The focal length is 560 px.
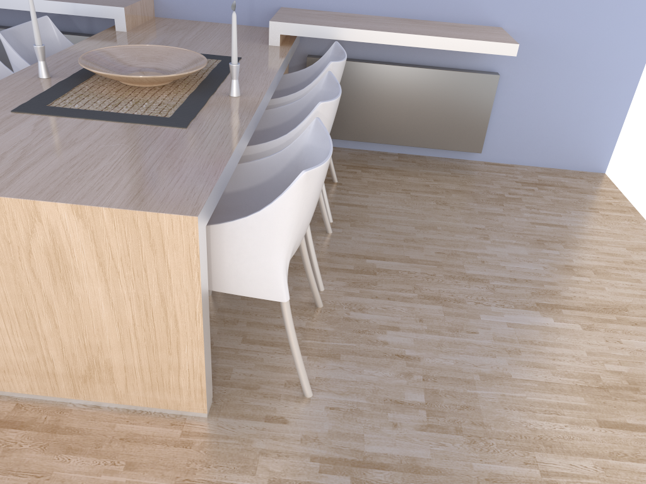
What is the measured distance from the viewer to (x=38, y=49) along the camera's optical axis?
214cm

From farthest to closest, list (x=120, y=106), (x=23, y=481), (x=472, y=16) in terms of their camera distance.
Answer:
(x=472, y=16) > (x=120, y=106) > (x=23, y=481)

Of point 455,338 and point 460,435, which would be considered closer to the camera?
point 460,435

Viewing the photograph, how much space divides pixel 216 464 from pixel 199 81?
150 centimetres

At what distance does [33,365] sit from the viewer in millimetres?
1676

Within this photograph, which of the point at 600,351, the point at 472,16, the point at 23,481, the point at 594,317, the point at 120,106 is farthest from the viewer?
the point at 472,16

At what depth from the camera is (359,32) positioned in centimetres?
290

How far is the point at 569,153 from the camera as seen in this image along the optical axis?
143 inches

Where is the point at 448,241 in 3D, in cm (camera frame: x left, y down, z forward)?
(-62, 0, 278)

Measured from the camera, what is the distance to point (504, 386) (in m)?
1.95

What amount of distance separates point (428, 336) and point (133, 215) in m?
1.24

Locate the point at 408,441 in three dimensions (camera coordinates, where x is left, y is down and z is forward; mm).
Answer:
(-263, 615, 1723)

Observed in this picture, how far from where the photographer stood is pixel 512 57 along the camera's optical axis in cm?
335

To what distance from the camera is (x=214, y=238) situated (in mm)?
1582

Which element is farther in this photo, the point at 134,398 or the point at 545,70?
the point at 545,70

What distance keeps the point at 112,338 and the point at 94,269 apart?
24cm

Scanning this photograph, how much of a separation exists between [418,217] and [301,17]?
1.27m

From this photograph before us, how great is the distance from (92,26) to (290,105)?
1783 mm

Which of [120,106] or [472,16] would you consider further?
[472,16]

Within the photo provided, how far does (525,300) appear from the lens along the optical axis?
2401 millimetres

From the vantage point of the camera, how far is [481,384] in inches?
76.9

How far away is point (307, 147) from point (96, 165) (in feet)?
2.18

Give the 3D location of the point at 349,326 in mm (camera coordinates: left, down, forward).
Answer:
(-104, 328, 2166)
